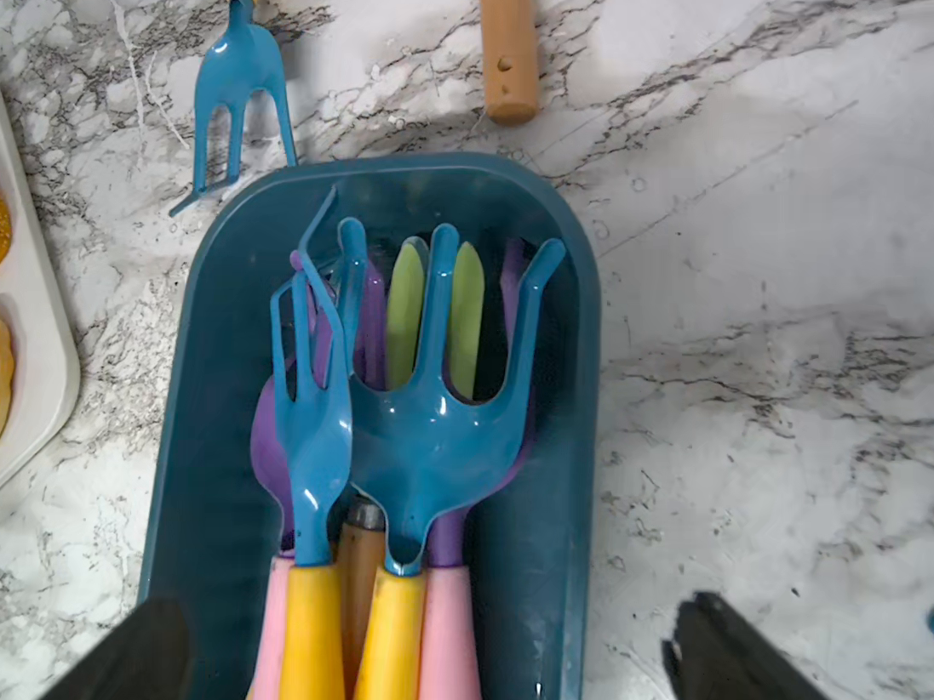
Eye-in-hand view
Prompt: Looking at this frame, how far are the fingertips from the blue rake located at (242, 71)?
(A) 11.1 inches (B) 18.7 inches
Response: (A) 11.1 inches

